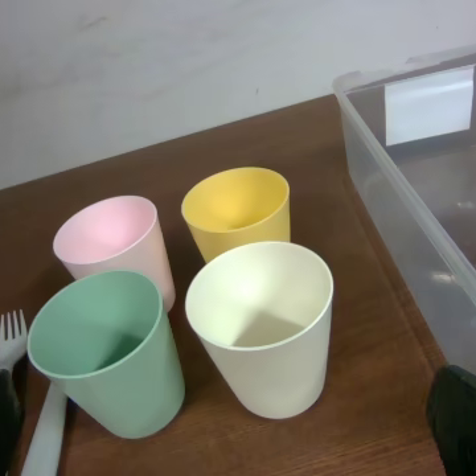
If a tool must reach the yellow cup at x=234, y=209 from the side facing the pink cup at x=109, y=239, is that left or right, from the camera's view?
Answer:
left
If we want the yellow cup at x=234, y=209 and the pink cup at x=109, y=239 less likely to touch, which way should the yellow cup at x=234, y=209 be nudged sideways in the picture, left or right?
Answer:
right
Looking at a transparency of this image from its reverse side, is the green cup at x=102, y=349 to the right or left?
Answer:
right
